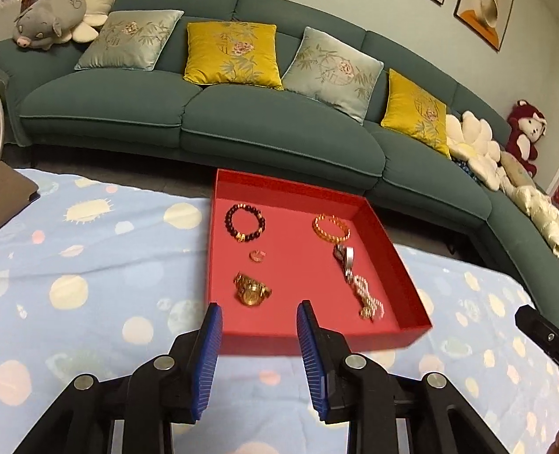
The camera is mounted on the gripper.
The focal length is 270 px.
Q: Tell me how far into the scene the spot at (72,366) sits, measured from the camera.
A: 15.8 centimetres
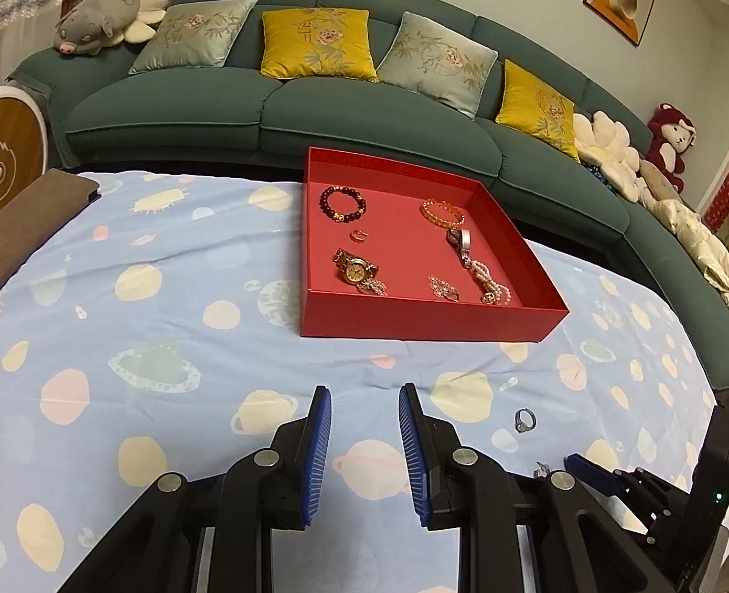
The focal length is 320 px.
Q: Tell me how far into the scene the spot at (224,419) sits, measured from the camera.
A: 17.8 centimetres
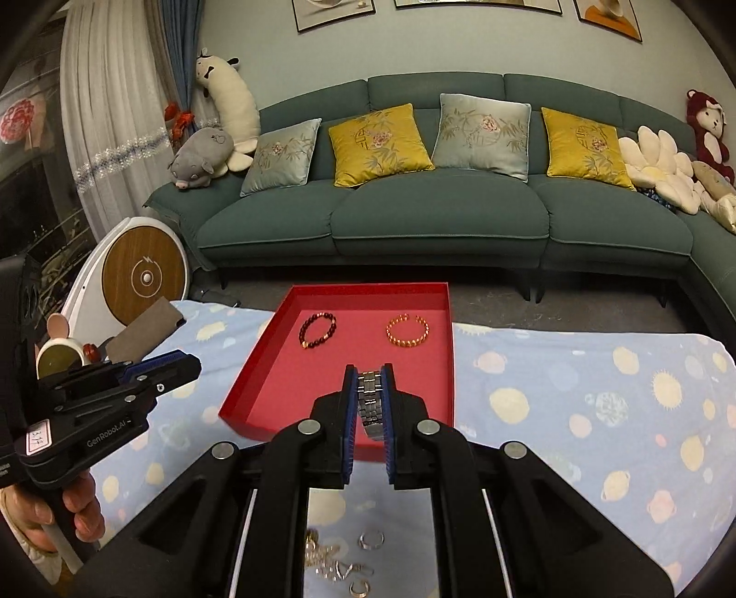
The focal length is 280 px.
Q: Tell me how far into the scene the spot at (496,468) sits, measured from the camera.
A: 6.2 centimetres
